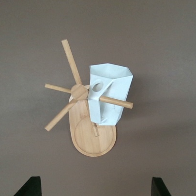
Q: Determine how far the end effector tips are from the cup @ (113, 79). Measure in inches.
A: Approx. 8.1 inches.
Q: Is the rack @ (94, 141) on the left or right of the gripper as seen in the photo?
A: Left.
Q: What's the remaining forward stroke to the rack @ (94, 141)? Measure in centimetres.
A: Approx. 41.1 centimetres.
